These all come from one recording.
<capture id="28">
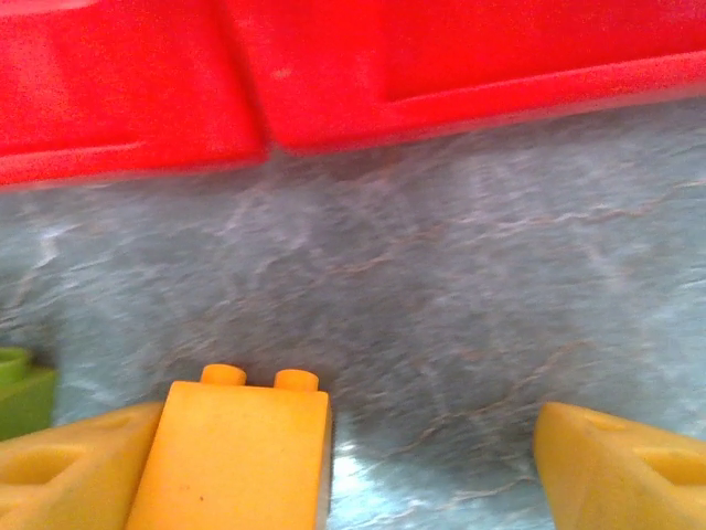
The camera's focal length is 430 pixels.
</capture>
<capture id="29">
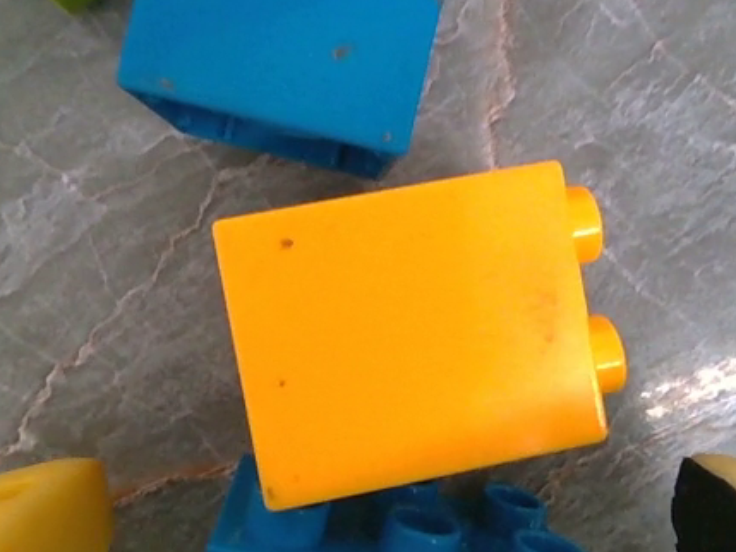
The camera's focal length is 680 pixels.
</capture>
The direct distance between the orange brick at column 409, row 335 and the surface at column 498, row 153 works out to 4.3 cm.
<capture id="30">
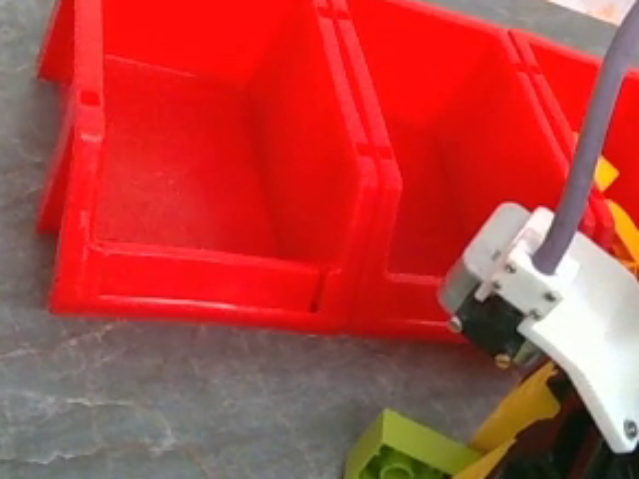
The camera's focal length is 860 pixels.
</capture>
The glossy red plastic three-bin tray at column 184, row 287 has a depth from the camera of 32.8 cm.
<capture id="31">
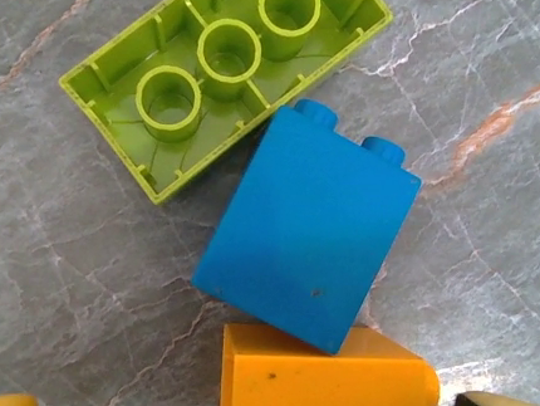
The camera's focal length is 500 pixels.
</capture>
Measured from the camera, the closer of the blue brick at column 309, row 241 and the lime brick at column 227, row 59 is the blue brick.
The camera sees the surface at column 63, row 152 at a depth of 11.8 cm.
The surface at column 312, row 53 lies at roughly 12.3 cm from the camera.
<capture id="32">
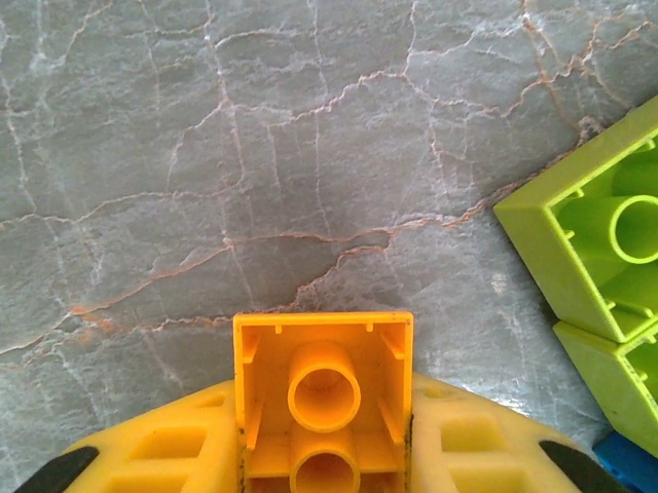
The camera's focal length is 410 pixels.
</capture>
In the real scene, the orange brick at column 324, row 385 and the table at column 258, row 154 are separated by 5.2 cm, point to point.
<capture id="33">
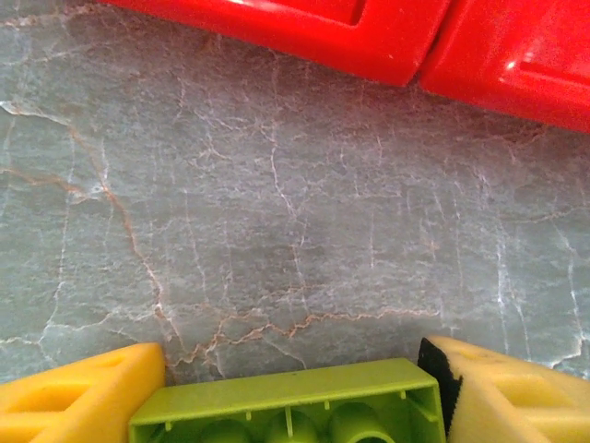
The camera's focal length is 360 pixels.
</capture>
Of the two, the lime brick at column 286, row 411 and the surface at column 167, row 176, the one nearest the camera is the lime brick at column 286, row 411.
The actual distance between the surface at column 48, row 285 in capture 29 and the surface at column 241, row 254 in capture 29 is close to 4.5 cm.
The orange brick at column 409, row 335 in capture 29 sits 7.2 cm from the camera.
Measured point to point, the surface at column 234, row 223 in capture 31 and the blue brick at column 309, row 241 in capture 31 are 1.5 cm apart.
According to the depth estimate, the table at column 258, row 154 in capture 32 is 9.1 cm from the camera.
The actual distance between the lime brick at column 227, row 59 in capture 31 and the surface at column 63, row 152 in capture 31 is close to 4.6 cm.
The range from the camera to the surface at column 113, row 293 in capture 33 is 9.6 cm.
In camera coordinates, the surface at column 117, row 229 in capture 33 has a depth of 9.8 cm.
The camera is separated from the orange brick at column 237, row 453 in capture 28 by 7.9 cm.
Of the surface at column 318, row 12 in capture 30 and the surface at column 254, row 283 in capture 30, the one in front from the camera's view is the surface at column 254, row 283 in capture 30.
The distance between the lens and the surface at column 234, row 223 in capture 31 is 9.1 cm.
